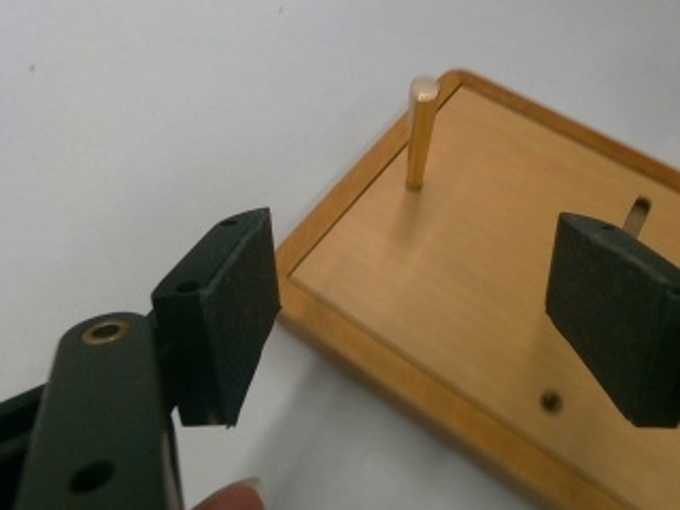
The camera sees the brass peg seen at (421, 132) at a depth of 13.5 cm.
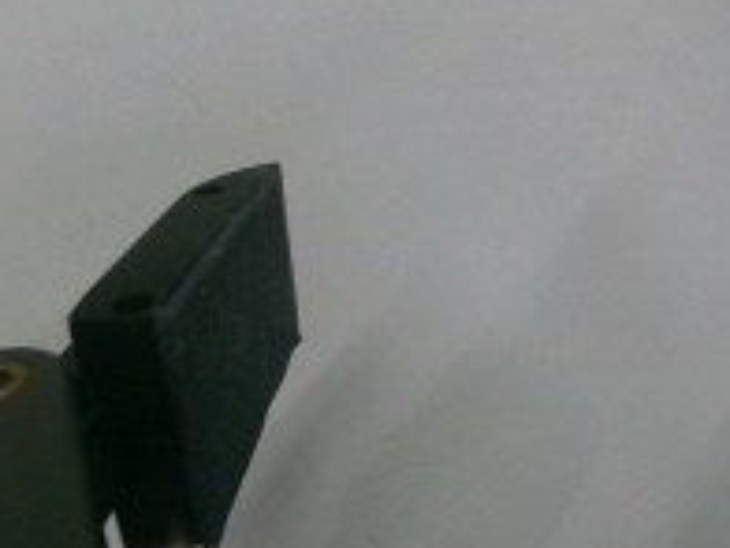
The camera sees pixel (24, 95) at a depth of 15.9 cm.
